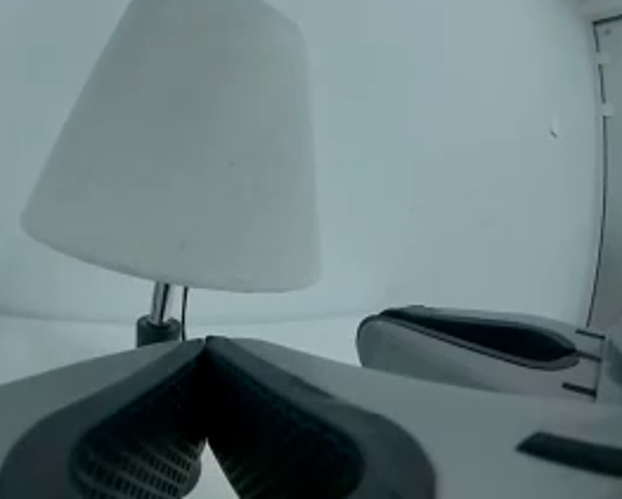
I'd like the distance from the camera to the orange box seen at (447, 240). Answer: Orange box not found.
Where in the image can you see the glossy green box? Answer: Not in view.
Depth check: is the spot at (535, 247) in front of the spot at (166, 15) from the camera's point of view? Reply YES or NO. Answer: NO.
Give a pixel on the lamp shade, and its distance along the optical axis in centimetres. Answer: (171, 140), 15.1 cm
